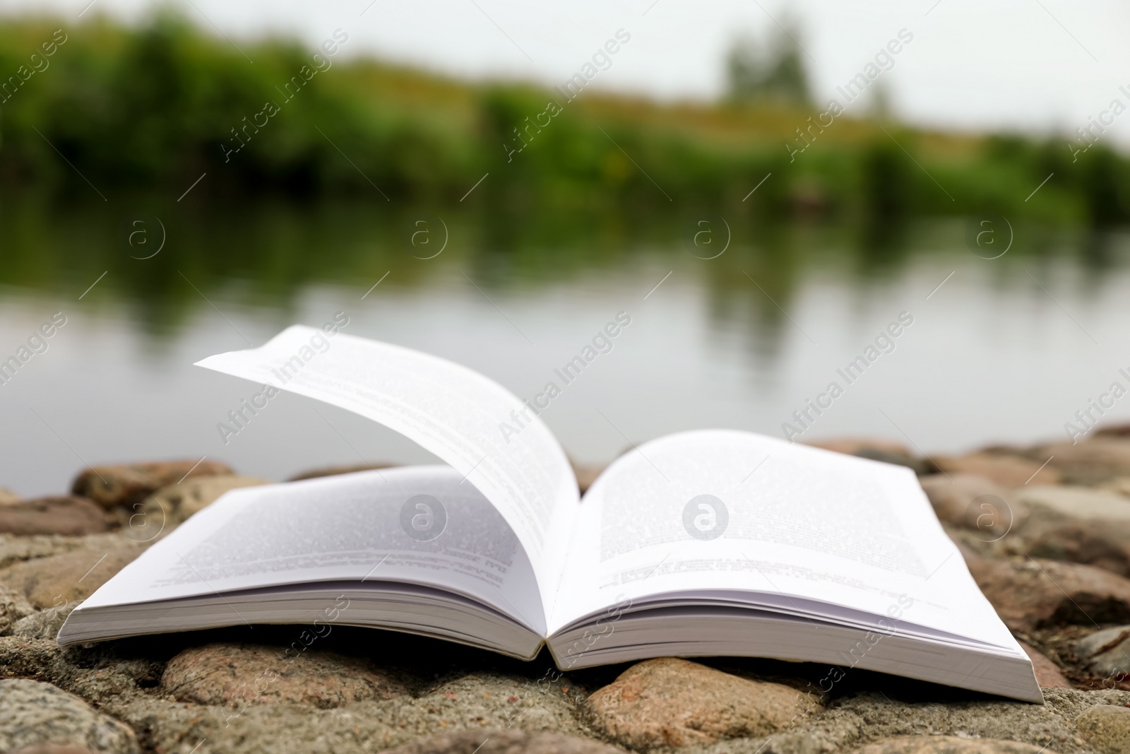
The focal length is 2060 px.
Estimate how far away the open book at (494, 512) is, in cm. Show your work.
Endpoints: (61, 634), (1044, 696)
Physical size ~ 27.5 cm
Size in the image = sqrt((1044 - 61)**2 + (696 - 634)**2) = 985 px
Depth = focal length * physical size / size in the image = 2060 * 27.5 / 985 = 57.5 cm
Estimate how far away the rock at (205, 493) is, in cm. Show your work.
Endpoints: (138, 514), (266, 482)
Physical size ~ 4.8 cm
Size in the image = sqrt((266 - 138)**2 + (514 - 482)**2) = 132 px
Depth = focal length * physical size / size in the image = 2060 * 4.8 / 132 = 74.9 cm
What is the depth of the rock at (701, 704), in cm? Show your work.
Endpoints: (583, 716), (815, 696)
Physical size ~ 6.3 cm
Size in the image = sqrt((815 - 583)**2 + (716 - 696)**2) = 233 px
Depth = focal length * physical size / size in the image = 2060 * 6.3 / 233 = 55.7 cm
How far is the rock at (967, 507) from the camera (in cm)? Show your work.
Endpoints: (920, 479), (1020, 520)
Physical size ~ 4.1 cm
Size in the image = sqrt((1020 - 920)**2 + (520 - 479)**2) = 108 px
Depth = focal length * physical size / size in the image = 2060 * 4.1 / 108 = 78.2 cm
